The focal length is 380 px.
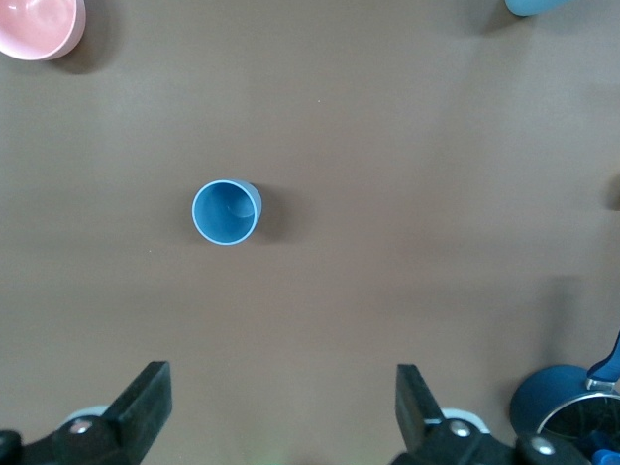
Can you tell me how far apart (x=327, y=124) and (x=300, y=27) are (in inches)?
5.15

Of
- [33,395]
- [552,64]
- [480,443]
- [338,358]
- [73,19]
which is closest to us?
[480,443]

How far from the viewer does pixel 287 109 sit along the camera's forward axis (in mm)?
533

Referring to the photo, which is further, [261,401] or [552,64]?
[261,401]

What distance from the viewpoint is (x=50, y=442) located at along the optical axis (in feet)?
0.332

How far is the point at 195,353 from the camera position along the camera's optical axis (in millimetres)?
619

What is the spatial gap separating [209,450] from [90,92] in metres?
0.602

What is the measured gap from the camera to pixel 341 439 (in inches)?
25.28

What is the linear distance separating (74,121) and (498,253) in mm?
646

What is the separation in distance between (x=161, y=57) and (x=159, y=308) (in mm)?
372

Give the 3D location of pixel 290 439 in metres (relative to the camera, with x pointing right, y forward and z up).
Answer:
(-0.033, 0.646, -0.352)

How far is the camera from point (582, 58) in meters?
0.502

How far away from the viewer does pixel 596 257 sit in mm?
558

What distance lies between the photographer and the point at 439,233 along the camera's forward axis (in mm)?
560

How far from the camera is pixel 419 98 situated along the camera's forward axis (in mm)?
522

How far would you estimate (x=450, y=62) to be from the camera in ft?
1.674

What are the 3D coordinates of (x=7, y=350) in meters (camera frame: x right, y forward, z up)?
(-0.502, 0.632, -0.195)

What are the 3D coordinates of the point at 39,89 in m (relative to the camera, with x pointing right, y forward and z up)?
(-0.384, 0.541, 0.202)

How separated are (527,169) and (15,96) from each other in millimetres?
734

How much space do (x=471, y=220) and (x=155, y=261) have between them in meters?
0.477

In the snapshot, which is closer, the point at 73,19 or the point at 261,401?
the point at 73,19

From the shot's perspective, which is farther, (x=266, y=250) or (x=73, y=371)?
(x=73, y=371)

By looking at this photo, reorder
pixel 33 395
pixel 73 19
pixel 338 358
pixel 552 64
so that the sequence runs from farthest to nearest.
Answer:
pixel 33 395, pixel 338 358, pixel 552 64, pixel 73 19
